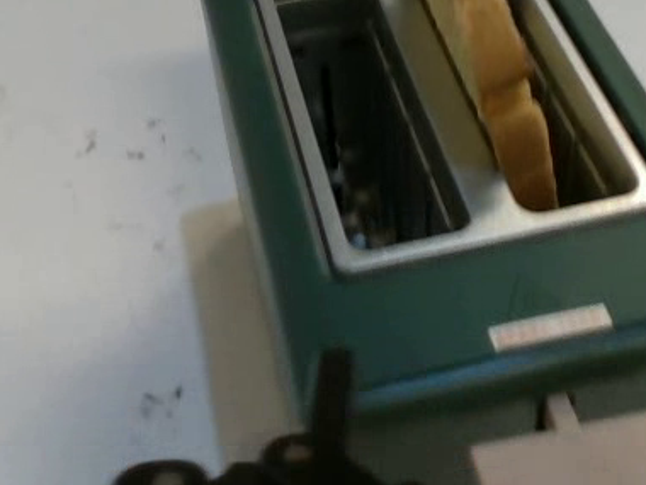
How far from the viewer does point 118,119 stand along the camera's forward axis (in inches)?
22.93

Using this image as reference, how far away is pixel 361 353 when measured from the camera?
0.264m

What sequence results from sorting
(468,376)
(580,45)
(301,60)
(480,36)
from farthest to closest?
(301,60) → (580,45) → (480,36) → (468,376)

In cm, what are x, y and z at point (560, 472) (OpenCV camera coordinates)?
(6.2, 6.0, 26.8)

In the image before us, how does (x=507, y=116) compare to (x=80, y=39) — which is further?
(x=80, y=39)

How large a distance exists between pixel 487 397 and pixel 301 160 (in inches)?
3.84

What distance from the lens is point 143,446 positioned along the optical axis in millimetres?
448

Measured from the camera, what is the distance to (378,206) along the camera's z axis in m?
0.441

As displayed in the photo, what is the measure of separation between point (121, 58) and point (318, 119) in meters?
0.236

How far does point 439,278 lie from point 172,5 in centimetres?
42.0

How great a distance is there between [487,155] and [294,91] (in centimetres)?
6.9

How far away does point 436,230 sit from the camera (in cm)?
33.0

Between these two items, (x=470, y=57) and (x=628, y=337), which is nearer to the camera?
(x=628, y=337)

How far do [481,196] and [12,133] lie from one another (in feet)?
1.199

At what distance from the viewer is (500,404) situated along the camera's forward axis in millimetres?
262

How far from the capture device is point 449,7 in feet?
0.996

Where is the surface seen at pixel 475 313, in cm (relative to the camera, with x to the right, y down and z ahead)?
(4.0, 1.9, 26.9)

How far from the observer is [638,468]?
0.268 meters

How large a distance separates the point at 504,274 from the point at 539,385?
32 mm

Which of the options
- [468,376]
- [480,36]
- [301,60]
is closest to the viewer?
[468,376]

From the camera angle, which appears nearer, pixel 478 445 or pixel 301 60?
pixel 478 445

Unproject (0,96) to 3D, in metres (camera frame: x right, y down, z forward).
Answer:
(-0.186, -0.085, 0.605)

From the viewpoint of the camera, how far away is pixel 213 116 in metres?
0.577
